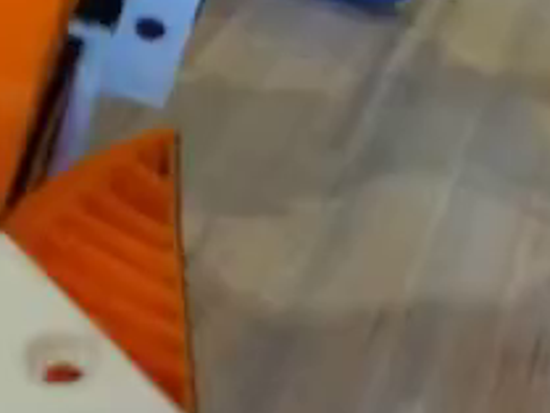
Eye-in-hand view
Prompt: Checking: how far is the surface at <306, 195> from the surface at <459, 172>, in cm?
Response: That's roughly 9.0 centimeters.

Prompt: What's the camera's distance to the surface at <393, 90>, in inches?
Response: 20.6 inches, roughly.

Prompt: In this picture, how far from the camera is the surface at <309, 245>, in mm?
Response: I'd say 415 millimeters.

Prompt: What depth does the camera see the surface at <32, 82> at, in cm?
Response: 15.2 centimeters, roughly.

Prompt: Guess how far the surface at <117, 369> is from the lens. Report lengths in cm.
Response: 10.5 centimeters from the camera.

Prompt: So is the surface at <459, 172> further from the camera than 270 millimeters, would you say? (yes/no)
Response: Yes.

